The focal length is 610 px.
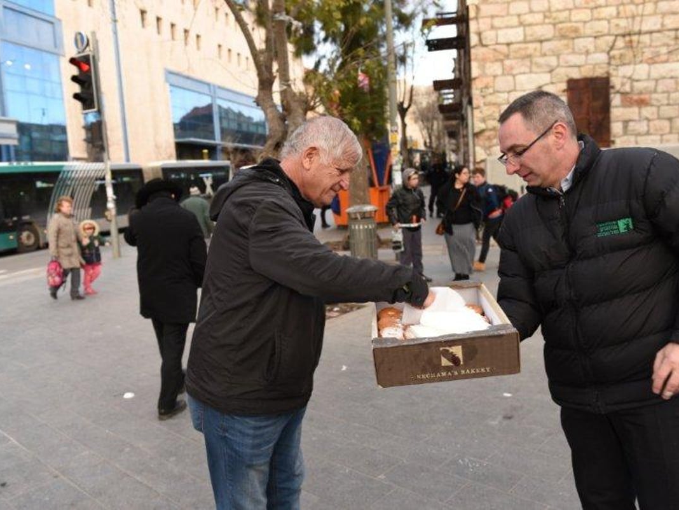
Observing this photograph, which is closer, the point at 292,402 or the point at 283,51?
the point at 292,402

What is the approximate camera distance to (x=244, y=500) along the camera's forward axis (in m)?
2.27

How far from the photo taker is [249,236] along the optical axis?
2.03 meters

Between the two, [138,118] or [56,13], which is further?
[138,118]

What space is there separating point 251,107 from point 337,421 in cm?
5860

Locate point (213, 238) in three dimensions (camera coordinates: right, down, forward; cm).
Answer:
(-47, -6, 224)

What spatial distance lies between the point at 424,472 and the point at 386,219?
1614cm

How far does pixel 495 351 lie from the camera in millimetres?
1965

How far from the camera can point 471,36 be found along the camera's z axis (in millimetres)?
12723

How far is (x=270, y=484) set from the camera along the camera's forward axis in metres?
2.50

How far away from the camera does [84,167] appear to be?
75.8 feet

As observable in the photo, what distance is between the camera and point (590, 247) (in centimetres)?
212

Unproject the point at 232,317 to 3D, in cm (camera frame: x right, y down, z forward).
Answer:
(-37, 22, 212)

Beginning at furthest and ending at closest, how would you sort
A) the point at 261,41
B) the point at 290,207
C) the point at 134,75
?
the point at 134,75 → the point at 261,41 → the point at 290,207

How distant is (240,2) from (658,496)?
9.49 meters

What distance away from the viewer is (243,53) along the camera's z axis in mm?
56210

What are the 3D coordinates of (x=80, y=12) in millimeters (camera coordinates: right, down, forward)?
(-16013, -14975, 37664)

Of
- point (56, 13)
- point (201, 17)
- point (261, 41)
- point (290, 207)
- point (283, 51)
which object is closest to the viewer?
point (290, 207)

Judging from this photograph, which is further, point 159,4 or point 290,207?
point 159,4

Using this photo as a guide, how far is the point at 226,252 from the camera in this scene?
2128 mm

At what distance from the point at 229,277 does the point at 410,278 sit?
0.63m

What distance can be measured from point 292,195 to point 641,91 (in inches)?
484

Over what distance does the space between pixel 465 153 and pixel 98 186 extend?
1431 centimetres
